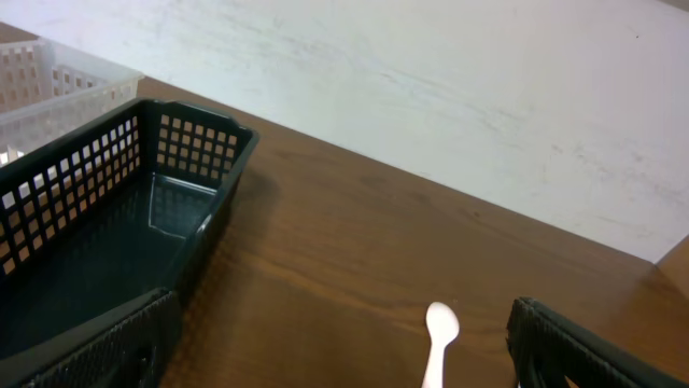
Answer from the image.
the point at (296, 192) camera distance	45.9 cm
Euclidean the point at (622, 156)–the point at (663, 66)	14.3 cm
the point at (83, 115) distance from viewpoint	31.7 cm
distance camera to the point at (308, 161)	54.0 cm
distance to the point at (663, 66) minus distance to the point at (526, 332)	42.8 cm
the point at (622, 156) depth estimate	57.7 cm
camera-to-point at (615, 55) distance	51.4 cm
